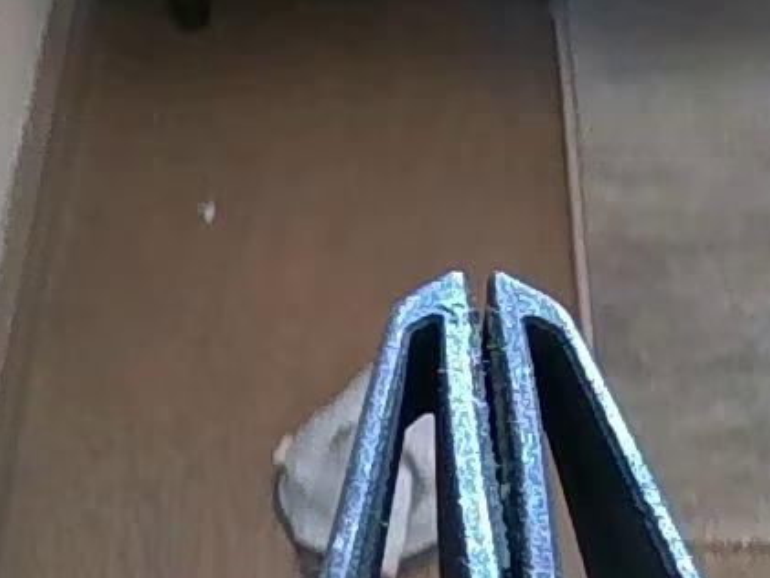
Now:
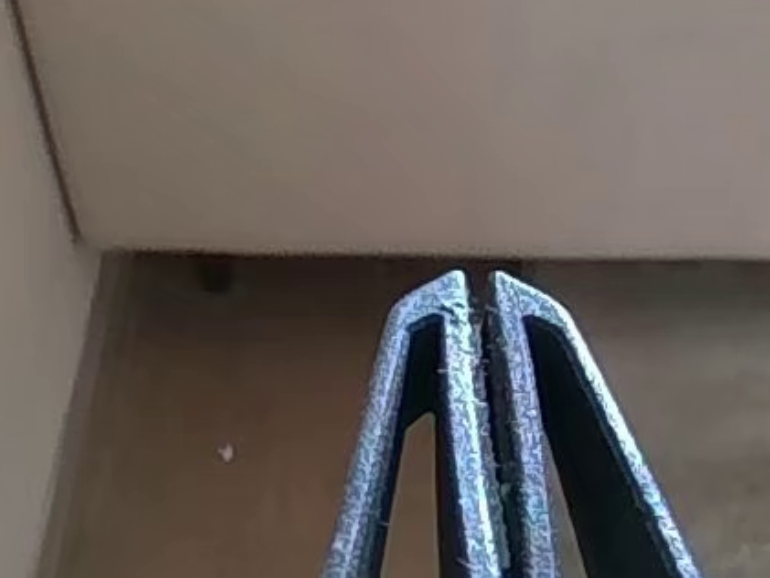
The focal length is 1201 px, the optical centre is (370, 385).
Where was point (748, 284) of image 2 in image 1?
out of view
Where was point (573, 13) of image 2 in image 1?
out of view
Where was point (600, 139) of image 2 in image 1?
out of view
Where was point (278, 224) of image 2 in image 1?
out of view
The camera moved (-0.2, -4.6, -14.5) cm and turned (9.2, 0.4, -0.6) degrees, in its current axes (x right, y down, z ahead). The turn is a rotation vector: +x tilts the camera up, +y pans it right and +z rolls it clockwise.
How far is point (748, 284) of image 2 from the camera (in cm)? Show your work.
Match in image 1: out of view, so can't triangulate
Estimated depth: about 119.2 cm
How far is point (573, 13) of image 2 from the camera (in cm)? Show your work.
Match in image 1: out of view, so can't triangulate
Estimated depth: about 83.9 cm
